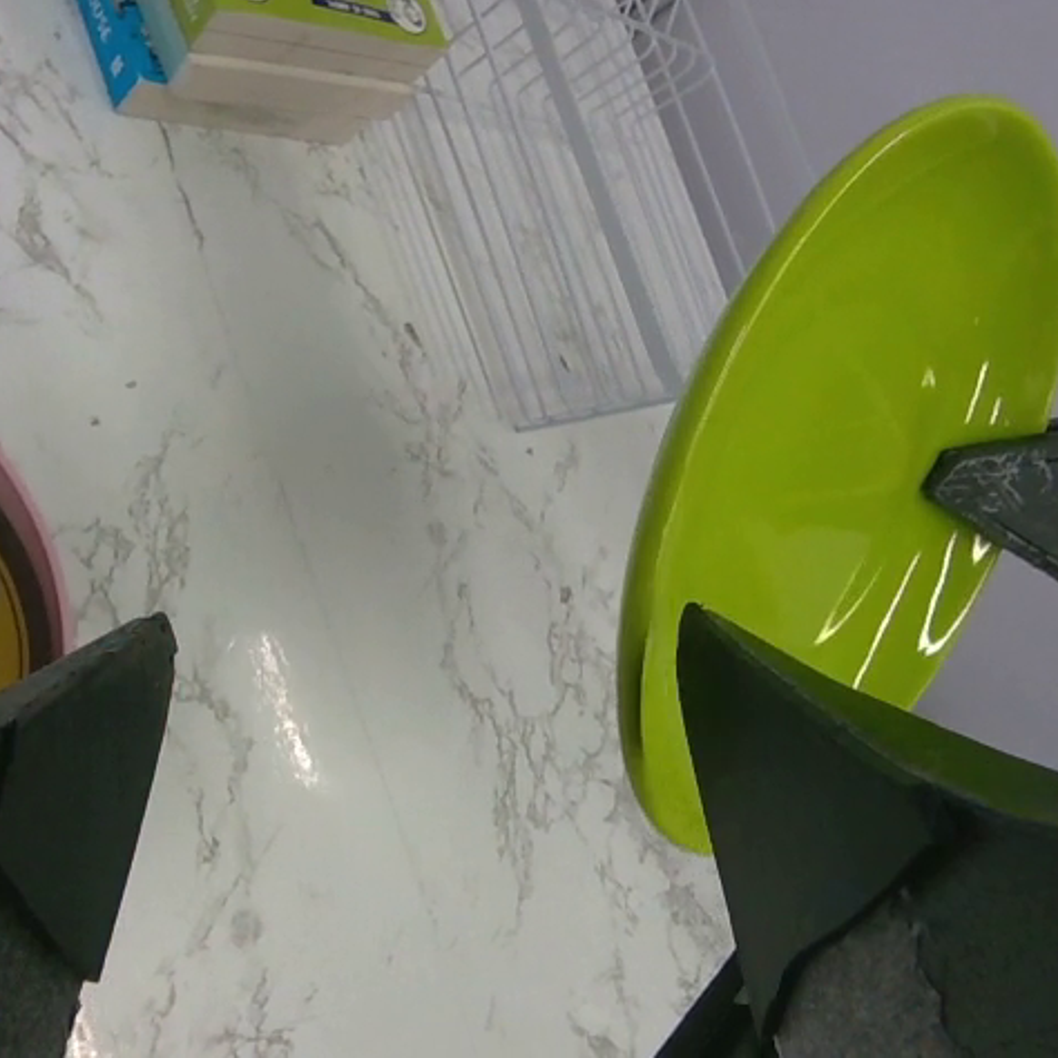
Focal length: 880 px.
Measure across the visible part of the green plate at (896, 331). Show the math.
Actual span: about 14.1 cm
Opposite edges: (663, 829), (1021, 112)
Span in the image = sqrt((1021 - 663)^2 + (829 - 112)^2) = 801 px
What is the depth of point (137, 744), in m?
0.132
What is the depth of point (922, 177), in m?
0.157
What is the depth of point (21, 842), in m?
0.095
